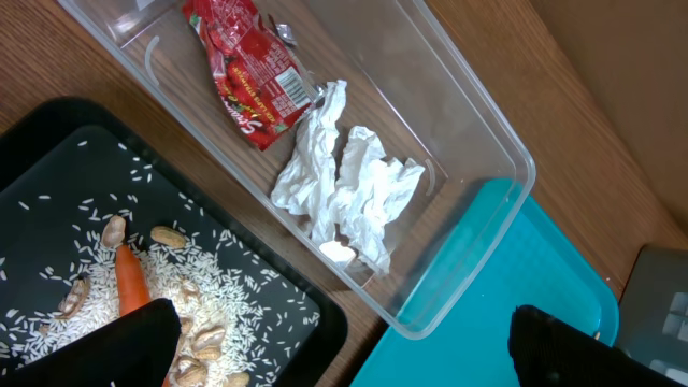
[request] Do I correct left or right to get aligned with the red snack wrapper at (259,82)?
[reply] left
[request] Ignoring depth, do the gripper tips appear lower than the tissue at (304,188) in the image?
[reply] yes
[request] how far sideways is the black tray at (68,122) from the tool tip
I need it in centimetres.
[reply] 19.8 to the left
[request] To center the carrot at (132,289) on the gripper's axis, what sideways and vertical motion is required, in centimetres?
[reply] 14.9 to the left, 9.5 down
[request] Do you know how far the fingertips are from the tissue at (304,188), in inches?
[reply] 8.2
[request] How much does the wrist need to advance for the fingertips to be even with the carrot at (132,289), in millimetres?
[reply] 118
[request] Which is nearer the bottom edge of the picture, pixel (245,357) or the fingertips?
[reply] pixel (245,357)
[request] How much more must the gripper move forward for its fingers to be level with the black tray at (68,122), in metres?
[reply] 0.174
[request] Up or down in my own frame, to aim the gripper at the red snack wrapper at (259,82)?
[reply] up
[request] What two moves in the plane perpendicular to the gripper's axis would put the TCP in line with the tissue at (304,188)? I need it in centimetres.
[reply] 3.4 to the left, 5.4 down
